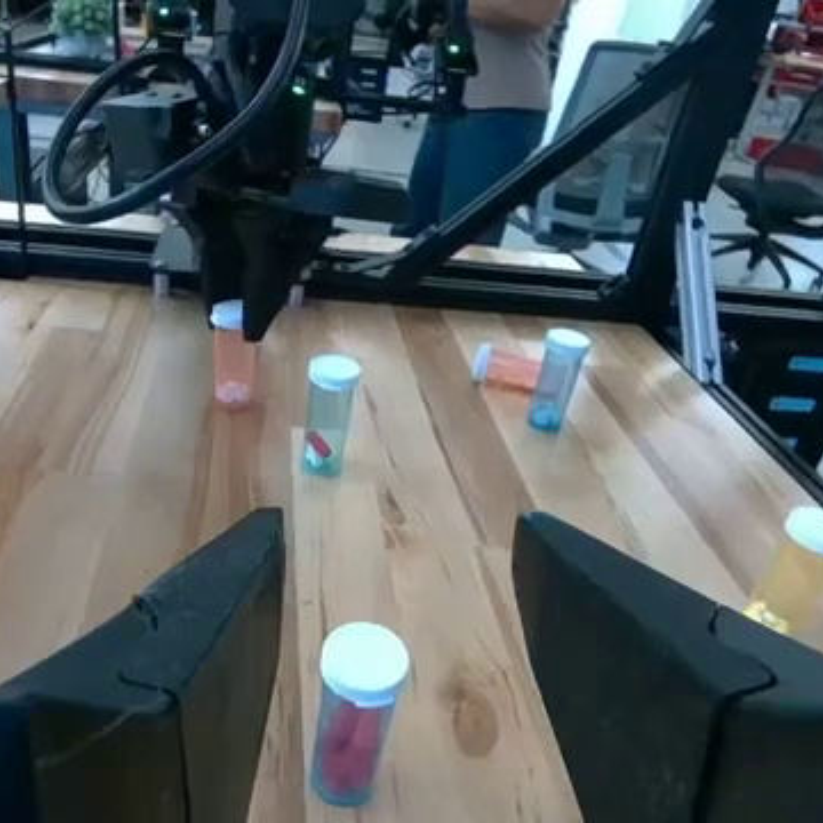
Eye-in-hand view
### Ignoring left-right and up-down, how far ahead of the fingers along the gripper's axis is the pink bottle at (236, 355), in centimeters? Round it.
33cm in the pointing direction.

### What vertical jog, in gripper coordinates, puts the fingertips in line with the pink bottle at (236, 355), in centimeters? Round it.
The up/down offset of the pink bottle at (236, 355) from the tool axis, in gripper coordinates, is 6cm down.

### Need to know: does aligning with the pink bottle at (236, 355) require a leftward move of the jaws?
Yep.

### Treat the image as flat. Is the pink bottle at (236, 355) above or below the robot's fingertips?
The pink bottle at (236, 355) appears above the robot's fingertips in the image.

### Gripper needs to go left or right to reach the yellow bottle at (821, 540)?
Pretty sure it's right.

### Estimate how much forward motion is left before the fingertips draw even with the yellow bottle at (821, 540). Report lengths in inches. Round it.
Approximately 7in.

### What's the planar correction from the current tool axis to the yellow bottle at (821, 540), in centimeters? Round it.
The gripper should go 19cm to the right and 10cm down.

